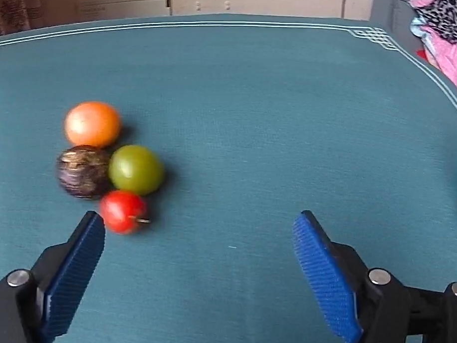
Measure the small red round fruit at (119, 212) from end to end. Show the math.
True size ≈ 2.7 cm
Opposite edges: (112, 232), (127, 191)
Apparent size = √((127 − 112)² + (232 − 191)²) = 44 px
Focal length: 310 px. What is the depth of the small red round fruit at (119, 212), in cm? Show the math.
Distance = focal length × true size / apparent size = 310 × 2.7 / 44 = 19.0 cm
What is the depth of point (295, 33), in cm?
40.7
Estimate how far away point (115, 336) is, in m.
0.14
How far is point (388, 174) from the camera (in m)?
0.22
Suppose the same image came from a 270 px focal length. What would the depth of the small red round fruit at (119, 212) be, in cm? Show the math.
Distance = focal length × true size / apparent size = 270 × 2.7 / 44 = 16.6 cm
